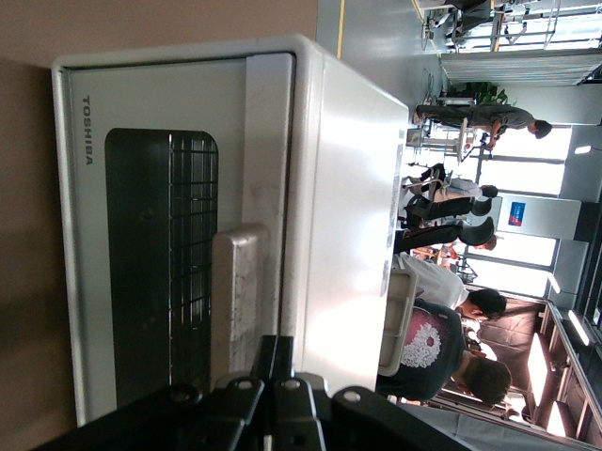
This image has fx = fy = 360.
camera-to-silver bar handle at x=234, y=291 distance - 6 inches.
